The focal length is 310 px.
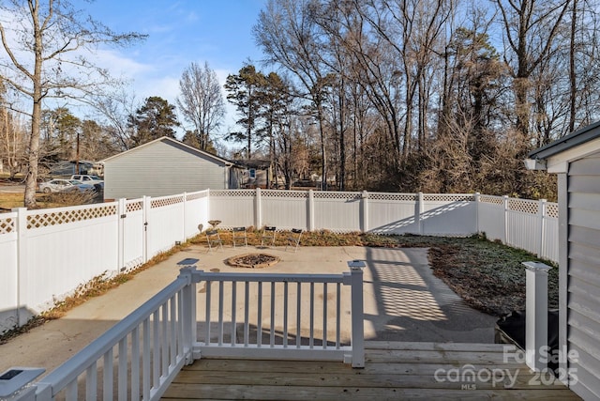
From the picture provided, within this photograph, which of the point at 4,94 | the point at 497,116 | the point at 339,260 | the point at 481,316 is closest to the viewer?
the point at 481,316

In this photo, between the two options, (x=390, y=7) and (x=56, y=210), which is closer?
(x=56, y=210)

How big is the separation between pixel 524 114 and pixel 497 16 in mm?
4974

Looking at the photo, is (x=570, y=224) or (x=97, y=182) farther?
(x=97, y=182)

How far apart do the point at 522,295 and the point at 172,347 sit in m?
4.95

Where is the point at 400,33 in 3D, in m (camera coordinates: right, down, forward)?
(4.84, -8.01, 14.73)

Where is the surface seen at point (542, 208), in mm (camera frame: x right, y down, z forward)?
(5038, 175, 6379)

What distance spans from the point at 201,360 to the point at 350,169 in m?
22.4

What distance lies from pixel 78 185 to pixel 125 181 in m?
5.20

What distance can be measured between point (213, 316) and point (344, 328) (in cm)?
171

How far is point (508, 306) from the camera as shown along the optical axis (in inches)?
166

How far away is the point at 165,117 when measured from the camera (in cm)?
2862

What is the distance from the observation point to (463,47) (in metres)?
13.7

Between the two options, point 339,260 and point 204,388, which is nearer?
point 204,388

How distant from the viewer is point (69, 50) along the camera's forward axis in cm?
974

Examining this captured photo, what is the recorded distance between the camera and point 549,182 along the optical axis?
9.27m

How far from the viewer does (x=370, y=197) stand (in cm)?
1013

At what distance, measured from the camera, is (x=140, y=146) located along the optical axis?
16.3 meters

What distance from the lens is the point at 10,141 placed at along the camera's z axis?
11.5 metres

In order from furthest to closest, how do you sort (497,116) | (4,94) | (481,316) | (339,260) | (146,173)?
(146,173) > (497,116) > (4,94) > (339,260) > (481,316)

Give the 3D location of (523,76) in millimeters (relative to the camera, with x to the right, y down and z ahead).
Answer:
(8533, -4723, 11711)

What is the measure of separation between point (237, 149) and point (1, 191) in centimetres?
1662

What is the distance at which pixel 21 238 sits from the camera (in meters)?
3.47
